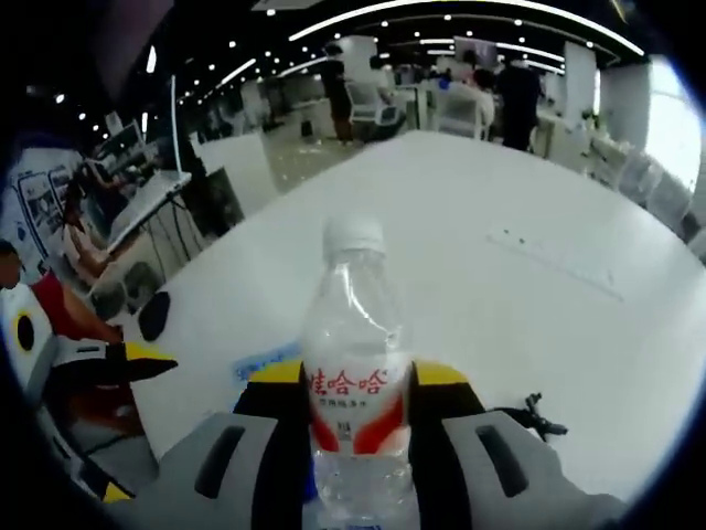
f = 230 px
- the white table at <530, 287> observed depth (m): 0.251
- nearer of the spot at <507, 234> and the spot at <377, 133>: spot at <507, 234>
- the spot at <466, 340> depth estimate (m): 0.221
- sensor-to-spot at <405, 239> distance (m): 0.355
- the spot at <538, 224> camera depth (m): 0.340
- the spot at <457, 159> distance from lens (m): 0.586
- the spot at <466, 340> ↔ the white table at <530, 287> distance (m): 0.128
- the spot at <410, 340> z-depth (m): 0.234
